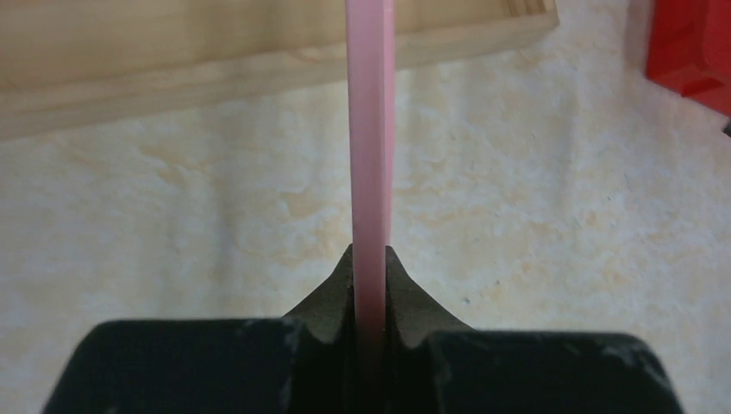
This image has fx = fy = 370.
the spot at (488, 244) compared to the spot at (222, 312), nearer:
spot at (222, 312)
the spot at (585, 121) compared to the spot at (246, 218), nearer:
spot at (246, 218)
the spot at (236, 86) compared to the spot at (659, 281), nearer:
spot at (236, 86)
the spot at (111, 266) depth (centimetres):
30.3
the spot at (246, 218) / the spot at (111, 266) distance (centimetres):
11.3
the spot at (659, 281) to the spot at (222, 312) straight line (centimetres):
52.5
